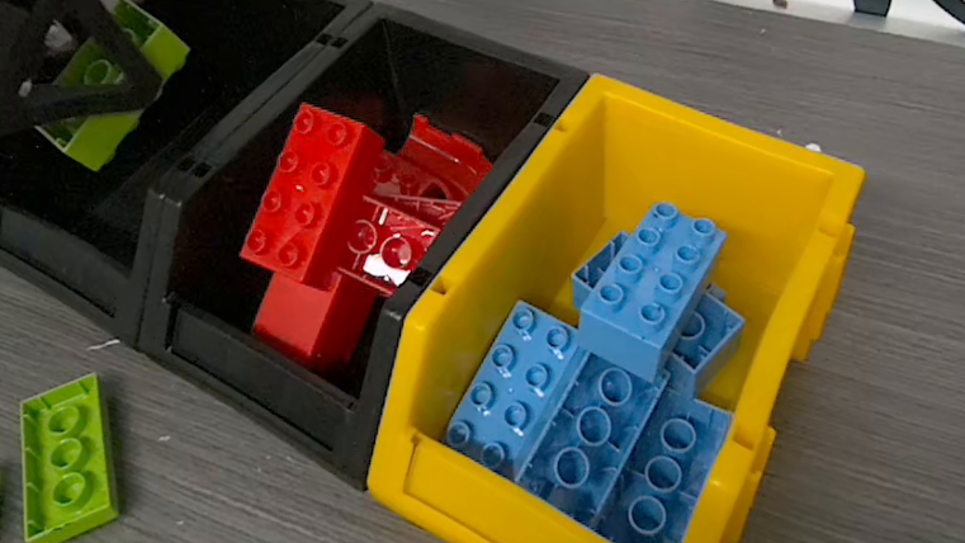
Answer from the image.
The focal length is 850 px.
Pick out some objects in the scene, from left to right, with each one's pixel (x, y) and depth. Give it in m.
- red toy brick: [310, 206], 0.332 m
- red toy brick: [321, 327], 0.348 m
- red toy brick: [387, 241], 0.355 m
- black plastic bin: [392, 66], 0.432 m
- red toy brick: [458, 163], 0.430 m
- blue toy brick: [509, 407], 0.317 m
- blue toy brick: [604, 414], 0.308 m
- blue toy brick: [633, 316], 0.301 m
- blue toy brick: [713, 329], 0.328 m

